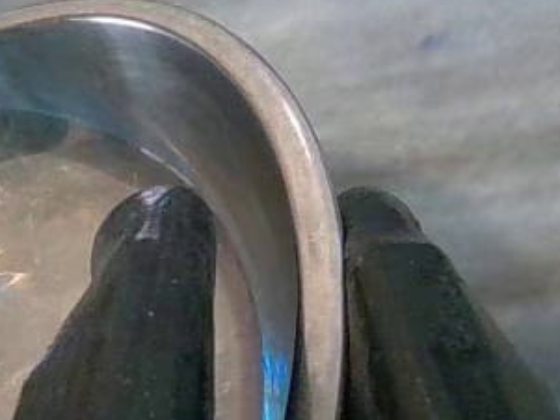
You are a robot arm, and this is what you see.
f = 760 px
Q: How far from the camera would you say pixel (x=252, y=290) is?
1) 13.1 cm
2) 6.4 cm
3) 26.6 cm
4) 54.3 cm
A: 1
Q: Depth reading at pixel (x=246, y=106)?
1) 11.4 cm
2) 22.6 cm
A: 1
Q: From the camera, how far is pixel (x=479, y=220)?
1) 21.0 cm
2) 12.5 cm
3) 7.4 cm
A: 2
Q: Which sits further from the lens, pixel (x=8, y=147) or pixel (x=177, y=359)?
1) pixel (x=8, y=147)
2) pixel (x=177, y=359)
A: 1
